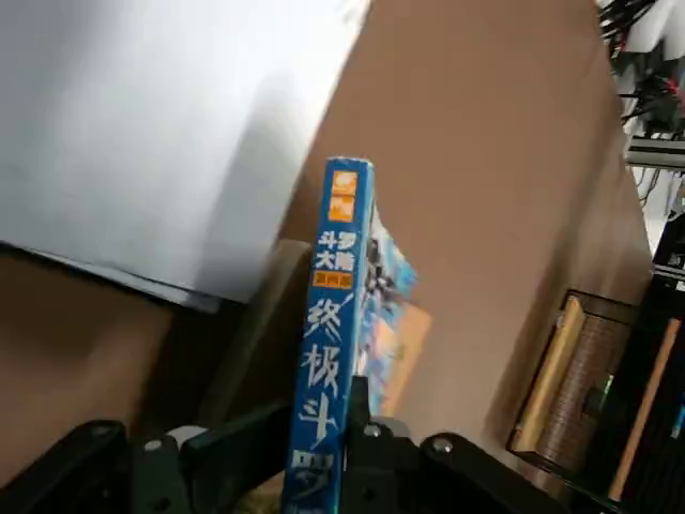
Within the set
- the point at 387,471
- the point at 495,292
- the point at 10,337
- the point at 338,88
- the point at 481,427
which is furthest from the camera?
the point at 481,427

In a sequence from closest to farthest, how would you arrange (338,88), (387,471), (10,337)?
(387,471)
(10,337)
(338,88)

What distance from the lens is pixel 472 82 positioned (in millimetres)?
330

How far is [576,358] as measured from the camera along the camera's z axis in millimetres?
854

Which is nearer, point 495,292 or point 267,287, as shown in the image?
point 267,287

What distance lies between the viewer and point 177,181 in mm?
177

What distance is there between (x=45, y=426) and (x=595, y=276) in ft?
3.15

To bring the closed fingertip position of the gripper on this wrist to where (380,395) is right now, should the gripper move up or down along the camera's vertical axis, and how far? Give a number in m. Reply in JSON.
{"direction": "down", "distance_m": 0.049}

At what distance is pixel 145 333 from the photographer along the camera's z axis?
186 millimetres

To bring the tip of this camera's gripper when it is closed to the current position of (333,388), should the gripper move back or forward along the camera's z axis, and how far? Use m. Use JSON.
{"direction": "back", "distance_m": 0.034}

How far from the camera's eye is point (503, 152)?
1.315 ft

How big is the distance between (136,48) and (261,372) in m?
0.15

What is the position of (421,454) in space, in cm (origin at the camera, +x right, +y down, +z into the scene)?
(1.9, 4.9, 10.5)

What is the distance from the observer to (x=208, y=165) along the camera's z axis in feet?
0.61

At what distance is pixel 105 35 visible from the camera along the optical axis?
5.71 inches

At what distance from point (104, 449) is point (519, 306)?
0.54 m

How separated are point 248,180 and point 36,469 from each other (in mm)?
142

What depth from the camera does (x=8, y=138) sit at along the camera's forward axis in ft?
0.44

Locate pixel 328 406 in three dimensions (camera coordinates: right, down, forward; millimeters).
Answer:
(-5, 42, 121)

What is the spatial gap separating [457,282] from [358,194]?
0.29 metres

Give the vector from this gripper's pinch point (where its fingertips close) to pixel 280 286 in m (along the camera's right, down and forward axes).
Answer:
(-0.024, -0.039, 0.057)

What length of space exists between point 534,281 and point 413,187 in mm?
352

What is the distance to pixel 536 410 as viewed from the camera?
71.7cm

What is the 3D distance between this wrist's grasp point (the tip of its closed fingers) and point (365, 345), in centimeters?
10.1

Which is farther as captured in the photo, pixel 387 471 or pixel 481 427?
pixel 481 427

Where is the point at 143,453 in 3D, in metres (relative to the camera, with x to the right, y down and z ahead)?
(-0.048, 0.046, 0.099)
